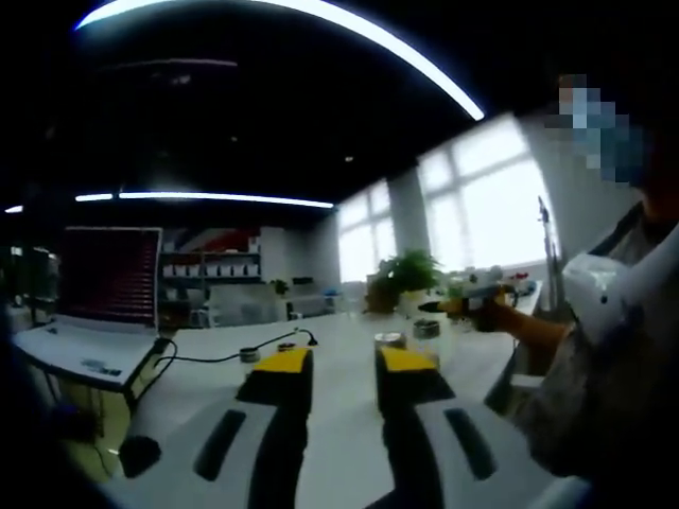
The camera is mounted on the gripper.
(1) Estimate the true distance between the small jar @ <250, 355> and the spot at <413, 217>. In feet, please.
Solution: roughly 10.4 ft
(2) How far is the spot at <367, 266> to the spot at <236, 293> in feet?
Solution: roughly 9.5 ft
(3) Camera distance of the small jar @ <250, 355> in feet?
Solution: roughly 1.2 ft
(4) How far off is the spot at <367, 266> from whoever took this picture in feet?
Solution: roughly 13.6 ft
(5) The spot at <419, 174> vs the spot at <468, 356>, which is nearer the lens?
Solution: the spot at <468, 356>
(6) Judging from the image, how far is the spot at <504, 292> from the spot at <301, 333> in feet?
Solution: roughly 2.9 ft
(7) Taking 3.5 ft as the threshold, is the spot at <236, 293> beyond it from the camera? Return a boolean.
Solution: true
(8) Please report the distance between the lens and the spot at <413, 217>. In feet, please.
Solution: roughly 10.5 ft
